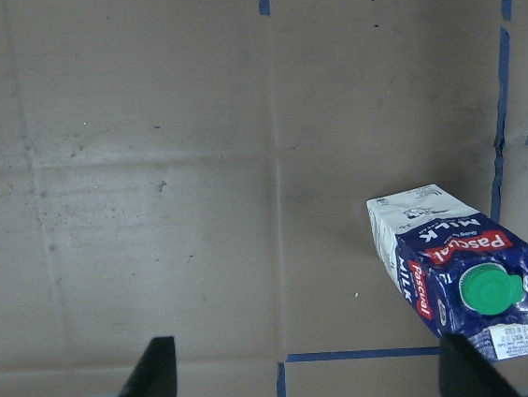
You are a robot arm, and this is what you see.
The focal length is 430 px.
(1) Find: distance between gripper tips and the green cap @ (490, 290).
(A) 173 mm (B) 19 mm (C) 40 mm (D) 83 mm
Solution: A
